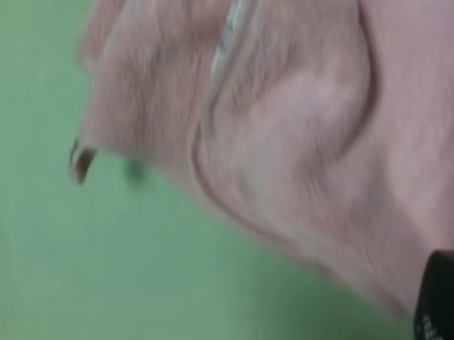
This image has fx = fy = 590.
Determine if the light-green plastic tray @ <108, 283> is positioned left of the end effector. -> yes
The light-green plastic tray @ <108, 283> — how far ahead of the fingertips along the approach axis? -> approx. 15.7 centimetres
